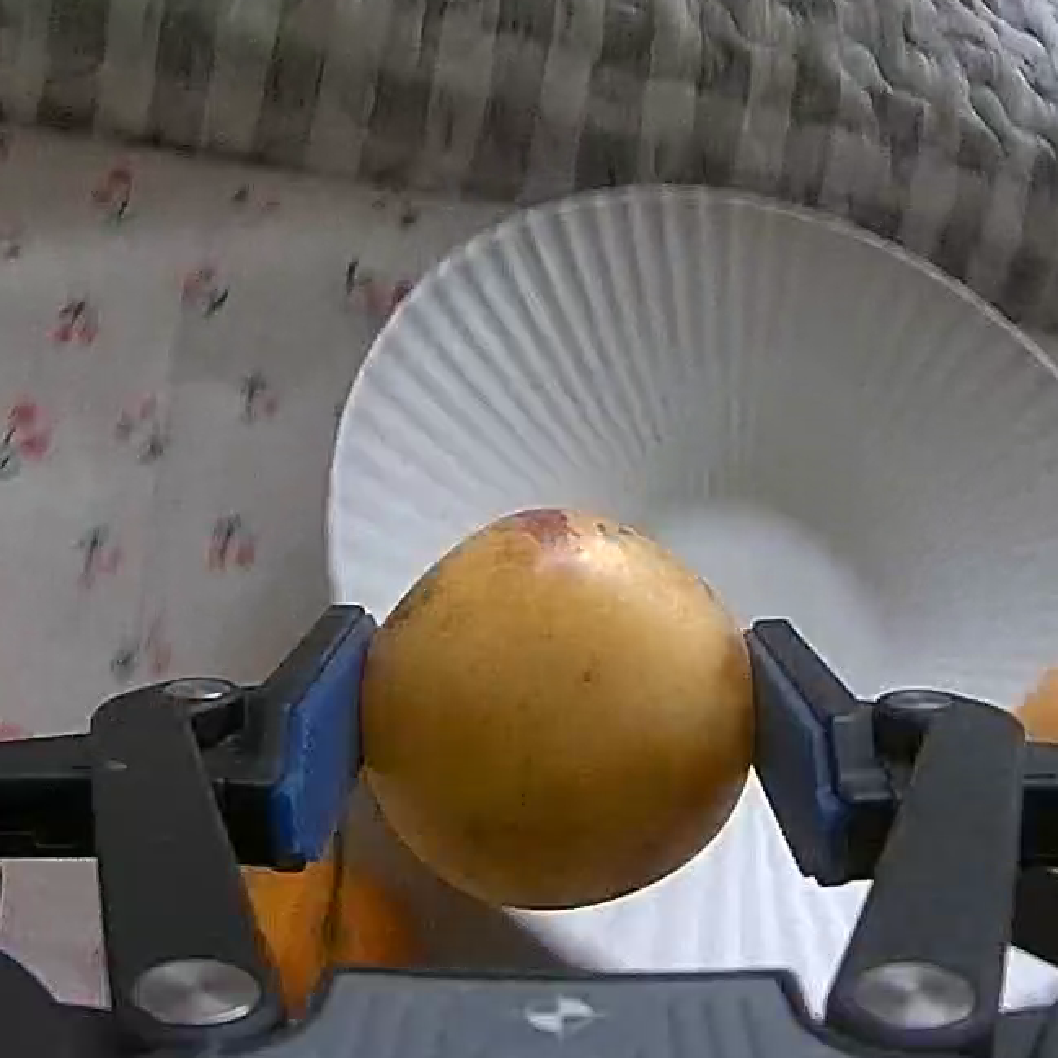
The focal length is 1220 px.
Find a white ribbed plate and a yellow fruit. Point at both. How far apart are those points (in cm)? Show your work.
White ribbed plate: at (752, 382), depth ≈ 31.2 cm
Yellow fruit: at (553, 706), depth ≈ 13.2 cm
Difference across the image ≈ 6.1 cm
Depth difference = 31.2 - 13.2 = 18.0 cm
Total distance = √(difference across the image² + depth difference²) = √(6.1² + 18.0²) = 19.0 cm
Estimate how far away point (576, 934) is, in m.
0.189
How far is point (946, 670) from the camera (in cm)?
28.4
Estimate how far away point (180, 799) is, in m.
0.083
